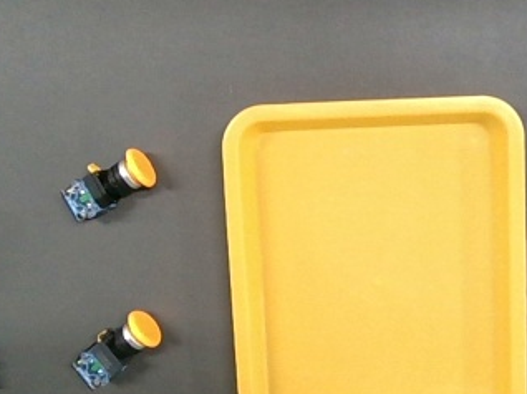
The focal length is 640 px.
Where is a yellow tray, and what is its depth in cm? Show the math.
Position in the image: (377, 212)
Edge pixels: (233, 286), (524, 276)
Size in pixels = √((524 - 233)² + (286 - 276)²) = 291 px
Real size ≈ 26.4 cm
Depth = focal length × real size / size in pixels = 640 × 26.4 / 291 = 58.1 cm
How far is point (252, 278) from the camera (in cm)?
59.2
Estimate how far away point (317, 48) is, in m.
0.583
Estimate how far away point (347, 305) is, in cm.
60.6
